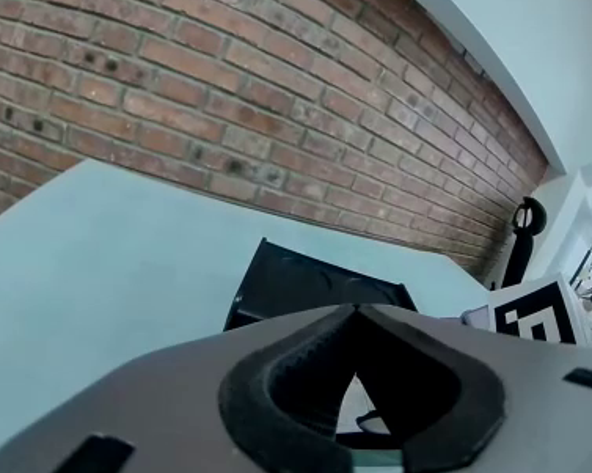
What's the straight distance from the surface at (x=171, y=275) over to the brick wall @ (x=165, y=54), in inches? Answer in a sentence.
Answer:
The brick wall @ (x=165, y=54) lies at a distance from the surface at (x=171, y=275) of about 16.9 inches.
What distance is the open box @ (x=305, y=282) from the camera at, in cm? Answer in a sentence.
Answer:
The camera is separated from the open box @ (x=305, y=282) by 31.2 centimeters.
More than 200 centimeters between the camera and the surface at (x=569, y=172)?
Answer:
no
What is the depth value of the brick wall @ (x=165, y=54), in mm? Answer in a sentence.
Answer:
Measured from the camera, the brick wall @ (x=165, y=54) is 388 millimeters away.
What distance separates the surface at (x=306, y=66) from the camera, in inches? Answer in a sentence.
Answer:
The distance between the lens and the surface at (x=306, y=66) is 17.8 inches.
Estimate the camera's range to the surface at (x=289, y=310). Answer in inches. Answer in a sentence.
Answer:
The surface at (x=289, y=310) lies at roughly 10.3 inches from the camera.
